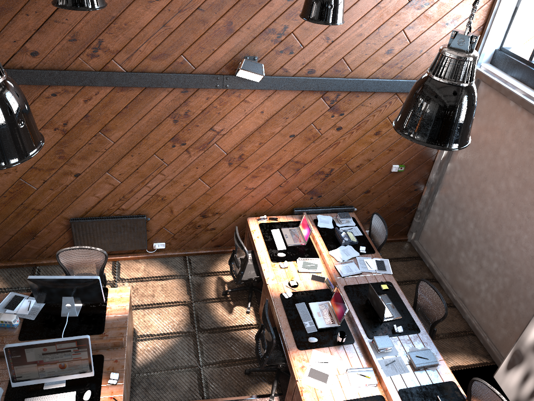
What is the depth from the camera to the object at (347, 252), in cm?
647.7
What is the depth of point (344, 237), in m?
6.640
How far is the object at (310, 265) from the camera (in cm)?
616.5
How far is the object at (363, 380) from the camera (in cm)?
482.5
